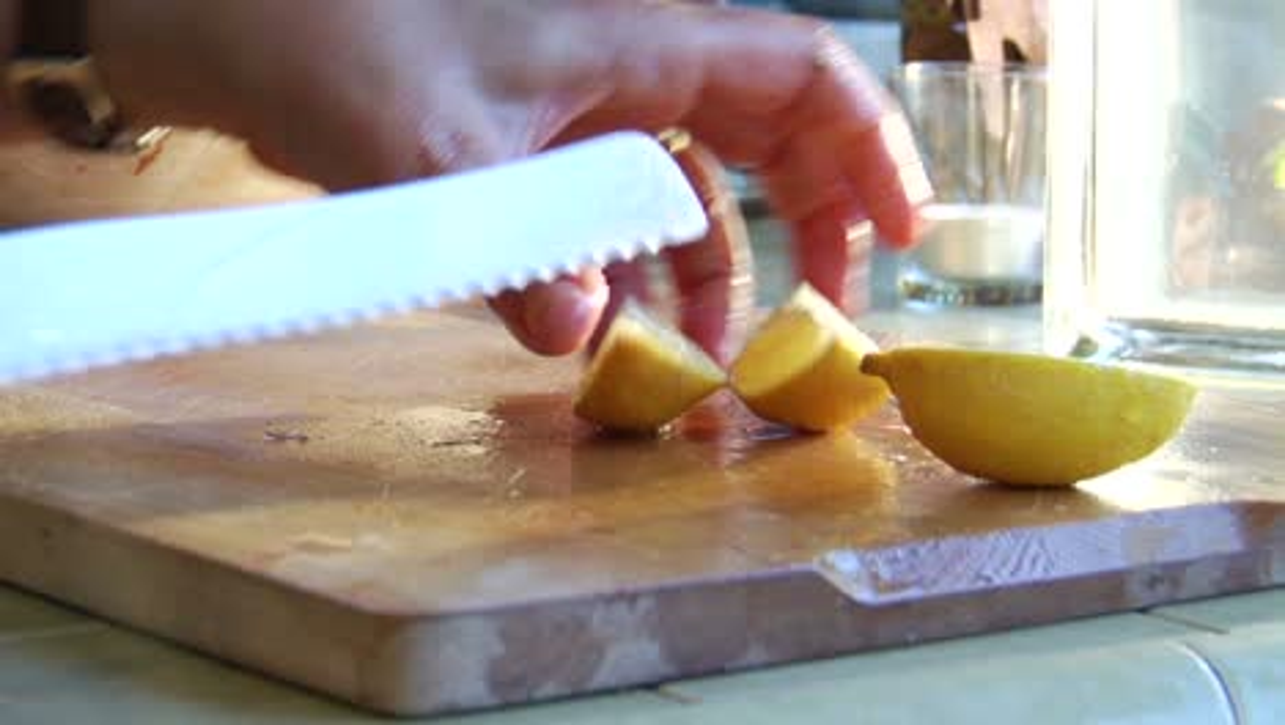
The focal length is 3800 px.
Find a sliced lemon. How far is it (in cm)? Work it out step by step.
Position in the image: (1031, 413)
Edge pixels: (863, 366), (1179, 427)
Size in the image = sqrt((1179 - 863)^2 + (427 - 366)^2) = 322 px
True size ≈ 8.1 cm
Depth = focal length * true size / size in the image = 3800 * 8.1 / 322 = 95.6 cm
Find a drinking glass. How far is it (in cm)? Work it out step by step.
Position in the image: (976, 182)
Edge pixels: (976, 64), (978, 303)
Size in the image = sqrt((978 - 976)^2 + (303 - 64)^2) = 239 px
True size ≈ 9.2 cm
Depth = focal length * true size / size in the image = 3800 * 9.2 / 239 = 146.3 cm
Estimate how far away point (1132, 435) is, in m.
0.96
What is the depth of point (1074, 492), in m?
0.95
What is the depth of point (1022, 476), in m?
0.96
